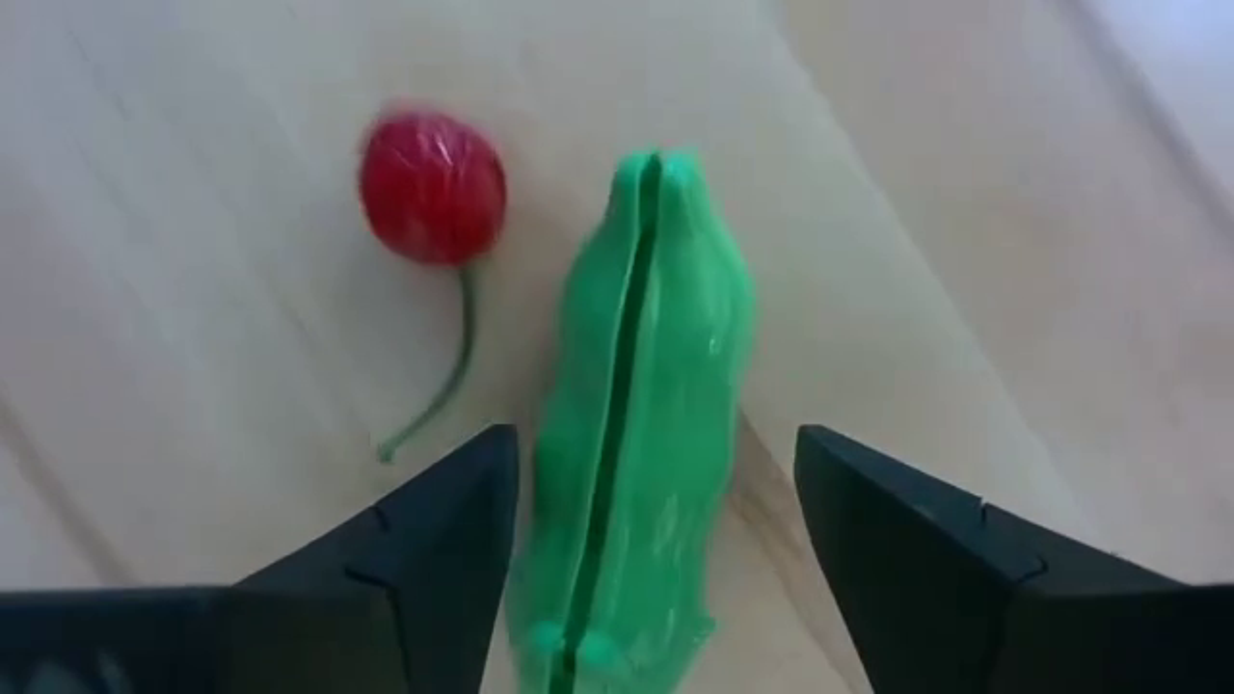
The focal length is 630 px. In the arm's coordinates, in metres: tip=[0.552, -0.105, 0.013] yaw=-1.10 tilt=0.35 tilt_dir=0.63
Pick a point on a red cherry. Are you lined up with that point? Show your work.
Red cherry: at (434, 186)
Where the gripper would land: (675, 449)
Offset right in the image ≈ -0.040 m
Offset up in the image ≈ 0.044 m
Image right, in the arm's axes = (cos(yaw), sin(yaw)) = (cos(-1.10), sin(-1.10)) = (0.454, -0.891)
Image up, in the arm's axes = (-sin(yaw), cos(yaw)) = (0.891, 0.454)
Move = offset right · image right + offset up · image up = -0.040 · (0.454, -0.891) + 0.044 · (0.891, 0.454) = (0.021, 0.056) m
Target = tip + move = (0.552, -0.105) + (0.021, 0.056) = (0.573, -0.049) m
Length of the move = √(0.021² + 0.056²) = 0.060 m
Lined up (within 0.02 m)? 0.060 ≥ 0.02, so no
